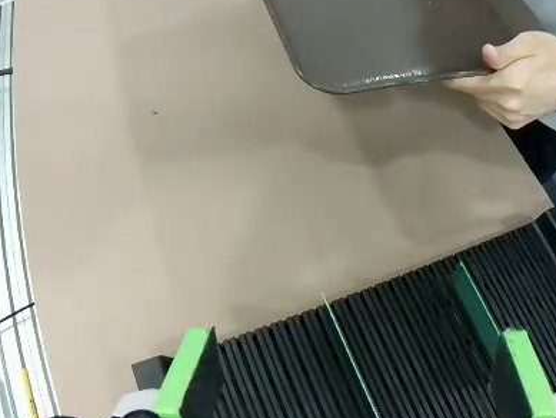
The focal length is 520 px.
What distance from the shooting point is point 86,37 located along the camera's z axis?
0.671 meters

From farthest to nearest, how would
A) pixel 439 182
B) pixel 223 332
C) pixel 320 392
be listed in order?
pixel 439 182 → pixel 223 332 → pixel 320 392

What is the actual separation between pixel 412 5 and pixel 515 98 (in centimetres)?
15.1

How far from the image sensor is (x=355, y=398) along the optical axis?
446 mm

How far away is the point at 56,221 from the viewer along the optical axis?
543 millimetres

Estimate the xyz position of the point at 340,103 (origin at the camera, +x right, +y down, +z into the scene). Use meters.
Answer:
(0.077, -0.131, 0.624)

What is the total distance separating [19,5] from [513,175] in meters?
0.778

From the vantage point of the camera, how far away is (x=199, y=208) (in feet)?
1.815

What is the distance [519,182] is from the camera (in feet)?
1.896

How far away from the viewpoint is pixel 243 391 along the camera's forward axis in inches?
17.60

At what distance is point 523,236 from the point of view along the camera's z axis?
519mm

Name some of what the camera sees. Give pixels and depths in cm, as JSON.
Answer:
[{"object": "rack", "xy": [279, 400], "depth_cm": 44.5}]

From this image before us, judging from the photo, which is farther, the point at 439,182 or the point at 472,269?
the point at 439,182

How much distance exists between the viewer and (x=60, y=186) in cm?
56.3

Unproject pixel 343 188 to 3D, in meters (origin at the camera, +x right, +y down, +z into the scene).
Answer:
(0.073, -0.023, 0.569)

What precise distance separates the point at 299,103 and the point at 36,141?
1.098 feet

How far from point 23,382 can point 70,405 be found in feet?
0.604

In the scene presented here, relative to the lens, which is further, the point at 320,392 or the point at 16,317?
the point at 16,317
